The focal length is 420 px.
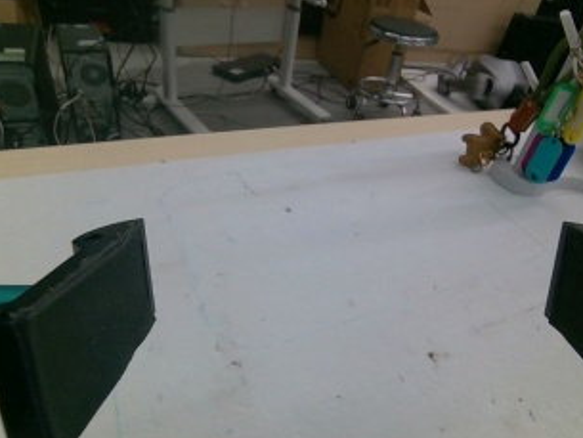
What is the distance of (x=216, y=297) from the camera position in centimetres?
25.5

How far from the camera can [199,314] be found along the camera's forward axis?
244 mm

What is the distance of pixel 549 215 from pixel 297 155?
0.810 ft

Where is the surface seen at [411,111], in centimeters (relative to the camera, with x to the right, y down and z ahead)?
(62.6, -55.7, 211.9)

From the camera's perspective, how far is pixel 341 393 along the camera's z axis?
0.710 feet

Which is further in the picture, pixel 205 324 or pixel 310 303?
pixel 310 303

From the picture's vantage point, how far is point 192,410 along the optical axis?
0.200m

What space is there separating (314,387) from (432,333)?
3.37 inches

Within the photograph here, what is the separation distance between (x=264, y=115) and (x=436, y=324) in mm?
1733

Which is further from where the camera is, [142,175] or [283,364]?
[142,175]

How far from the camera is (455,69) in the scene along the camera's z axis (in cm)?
249.0

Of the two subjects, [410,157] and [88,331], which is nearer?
[88,331]

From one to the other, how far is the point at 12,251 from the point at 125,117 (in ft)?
5.070

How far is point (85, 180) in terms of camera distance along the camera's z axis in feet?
1.084

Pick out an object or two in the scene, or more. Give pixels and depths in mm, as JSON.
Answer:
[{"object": "small brown bear charm", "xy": [478, 146], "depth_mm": 420}]

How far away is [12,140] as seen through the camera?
1284 millimetres

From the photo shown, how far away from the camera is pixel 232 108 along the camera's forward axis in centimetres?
190.9

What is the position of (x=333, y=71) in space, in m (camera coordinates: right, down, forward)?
(0.250, -0.870, 2.420)
